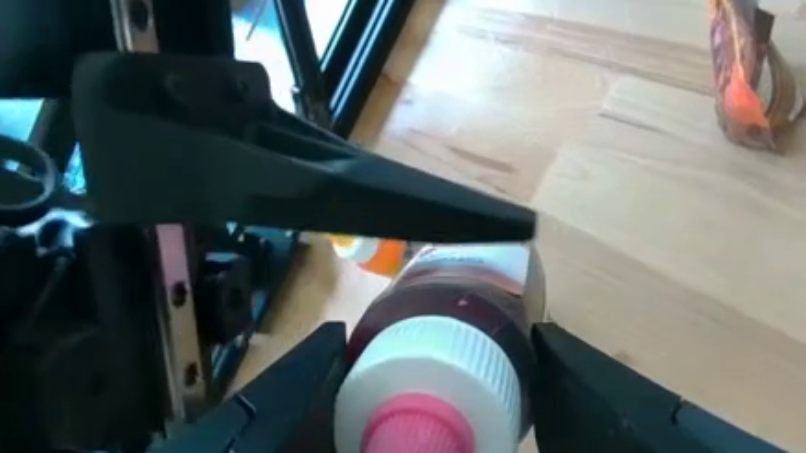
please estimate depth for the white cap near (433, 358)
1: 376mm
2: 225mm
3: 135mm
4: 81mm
4
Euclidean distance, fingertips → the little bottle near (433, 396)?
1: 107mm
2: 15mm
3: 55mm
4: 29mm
4
